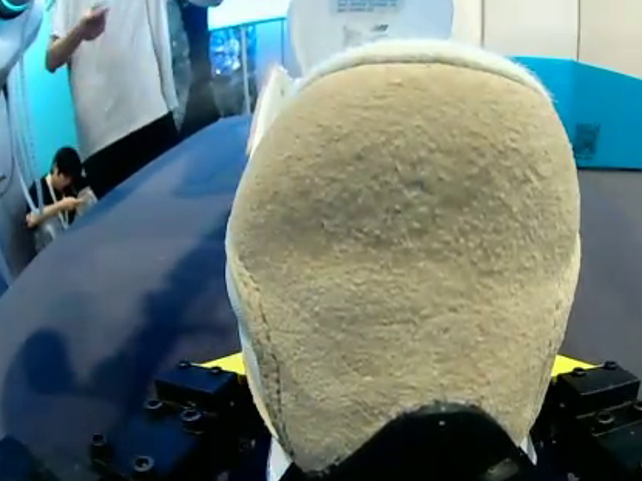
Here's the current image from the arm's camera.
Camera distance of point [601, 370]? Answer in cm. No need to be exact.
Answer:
Point [601, 370] sits about 6 cm away.
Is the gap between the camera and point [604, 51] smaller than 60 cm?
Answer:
no
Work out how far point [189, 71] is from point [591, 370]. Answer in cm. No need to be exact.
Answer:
Looks like 248 cm.
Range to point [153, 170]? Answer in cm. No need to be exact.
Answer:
Point [153, 170] sits about 49 cm away.
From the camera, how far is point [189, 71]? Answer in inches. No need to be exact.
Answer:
It's roughly 77 in from the lens.
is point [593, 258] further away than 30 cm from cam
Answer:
no
